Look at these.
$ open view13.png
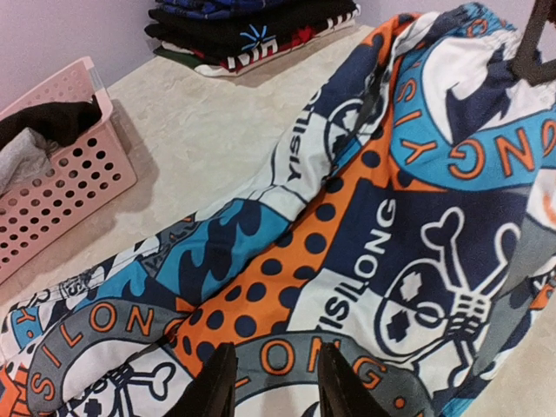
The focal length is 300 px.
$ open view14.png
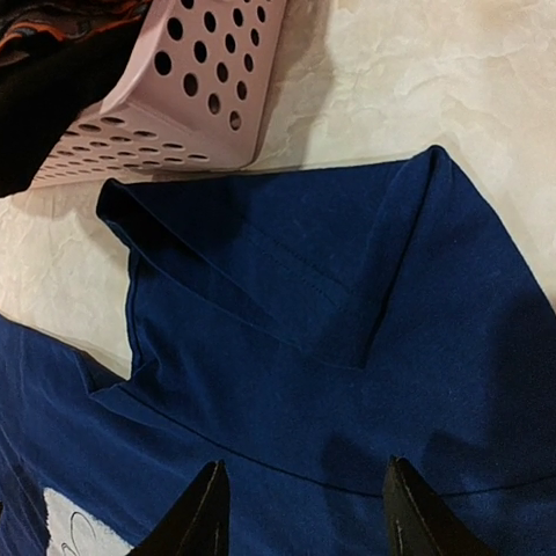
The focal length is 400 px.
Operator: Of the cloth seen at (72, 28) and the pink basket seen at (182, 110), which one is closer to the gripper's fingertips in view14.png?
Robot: The pink basket.
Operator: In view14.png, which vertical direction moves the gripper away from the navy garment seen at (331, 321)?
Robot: Down.
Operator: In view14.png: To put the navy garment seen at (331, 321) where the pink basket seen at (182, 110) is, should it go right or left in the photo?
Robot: Left.
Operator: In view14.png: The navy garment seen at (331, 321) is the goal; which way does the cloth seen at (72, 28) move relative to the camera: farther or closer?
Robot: Farther.
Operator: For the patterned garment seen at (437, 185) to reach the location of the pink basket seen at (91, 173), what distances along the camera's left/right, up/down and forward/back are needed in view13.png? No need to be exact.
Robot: 236 mm to the left / 18 mm up / 97 mm forward.
